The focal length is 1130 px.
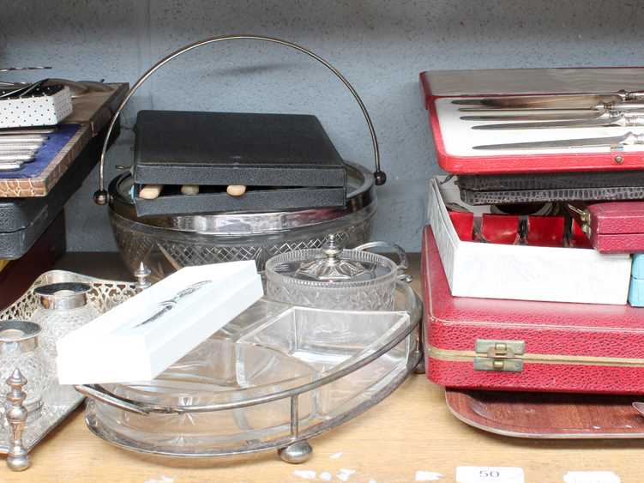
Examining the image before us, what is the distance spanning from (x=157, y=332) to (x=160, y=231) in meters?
0.32

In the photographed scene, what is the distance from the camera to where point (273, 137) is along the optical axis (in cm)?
117

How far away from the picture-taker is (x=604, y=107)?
103 centimetres

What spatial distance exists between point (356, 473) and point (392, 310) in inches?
7.8

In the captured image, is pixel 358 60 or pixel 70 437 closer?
pixel 70 437

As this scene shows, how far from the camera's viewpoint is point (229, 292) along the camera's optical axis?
3.06 feet

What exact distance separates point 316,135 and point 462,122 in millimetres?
228

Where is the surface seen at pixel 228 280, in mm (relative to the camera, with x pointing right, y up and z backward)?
(-77, -32, -939)

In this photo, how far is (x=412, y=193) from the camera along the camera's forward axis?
1392 mm

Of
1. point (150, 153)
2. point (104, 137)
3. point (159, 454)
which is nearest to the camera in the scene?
point (159, 454)

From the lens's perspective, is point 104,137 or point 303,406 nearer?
point 303,406

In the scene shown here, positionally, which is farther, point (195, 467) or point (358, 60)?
point (358, 60)

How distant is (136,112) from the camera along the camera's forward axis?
1.37 metres

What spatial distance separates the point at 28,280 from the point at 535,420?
607 millimetres

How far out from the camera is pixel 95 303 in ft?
3.59

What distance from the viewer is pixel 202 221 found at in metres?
1.09

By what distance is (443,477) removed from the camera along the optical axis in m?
0.84

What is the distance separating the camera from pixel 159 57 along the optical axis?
1341 mm

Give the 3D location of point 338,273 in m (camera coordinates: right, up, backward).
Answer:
(0.02, -0.03, -1.03)

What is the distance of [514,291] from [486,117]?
18cm

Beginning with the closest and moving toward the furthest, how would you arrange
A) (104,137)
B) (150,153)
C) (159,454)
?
1. (159,454)
2. (150,153)
3. (104,137)

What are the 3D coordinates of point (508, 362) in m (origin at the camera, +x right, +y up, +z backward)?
(0.15, -0.10, -0.91)

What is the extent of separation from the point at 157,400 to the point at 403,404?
8.7 inches
